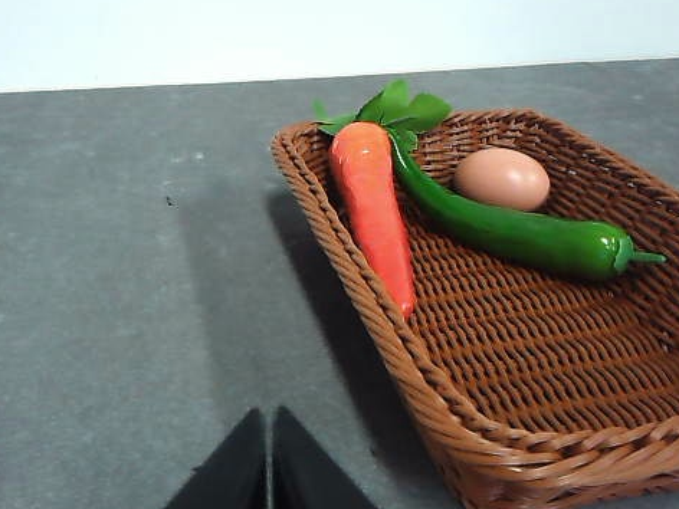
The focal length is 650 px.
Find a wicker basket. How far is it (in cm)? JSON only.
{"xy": [554, 393], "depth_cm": 29.1}
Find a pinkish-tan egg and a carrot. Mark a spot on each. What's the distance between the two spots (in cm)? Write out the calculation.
Pinkish-tan egg: at (504, 177), depth: about 40.6 cm
Carrot: at (363, 148), depth: about 38.5 cm
Difference across the image: about 9.1 cm
Depth difference = 40.6 - 38.5 = 2.1 cm
Straight-line distance = sqrt(difference across the image^2 + depth difference^2) = sqrt(9.1^2 + 2.1^2) = 9.3 cm
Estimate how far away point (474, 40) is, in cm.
76.5
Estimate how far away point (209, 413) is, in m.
0.29
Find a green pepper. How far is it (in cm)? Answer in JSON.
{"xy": [583, 249], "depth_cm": 34.0}
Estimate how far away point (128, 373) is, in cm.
31.8
